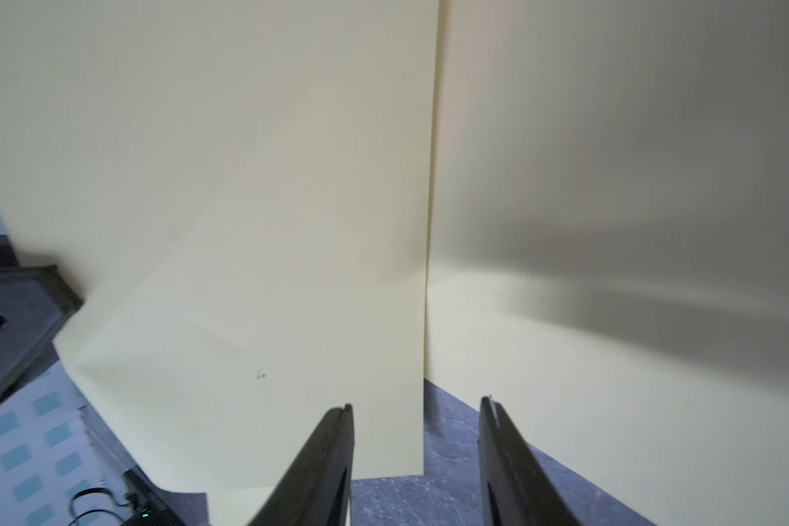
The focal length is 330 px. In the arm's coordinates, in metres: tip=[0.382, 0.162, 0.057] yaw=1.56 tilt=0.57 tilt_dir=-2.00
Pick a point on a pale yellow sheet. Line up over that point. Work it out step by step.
Pale yellow sheet: at (195, 109)
Spot straight below the gripper: (470, 358)
Offset right in the image ≈ -0.078 m
Offset up in the image ≈ 0.086 m
Image right, in the arm's axes = (cos(yaw), sin(yaw)) = (cos(1.56), sin(1.56)) = (0.011, 1.000)
Image up, in the arm's axes = (-sin(yaw), cos(yaw)) = (-1.000, 0.011)
Move = offset right × image right + offset up × image up = -0.078 × (0.011, 1.000) + 0.086 × (-1.000, 0.011) = (-0.087, -0.077) m
Goal = tip + move = (0.382, 0.162) + (-0.087, -0.077) = (0.295, 0.085) m
Distance to move = √((-0.087)² + (-0.077)²) = 0.116 m
Lined up already (within 0.02 m)? 0.116 ≥ 0.02, so no
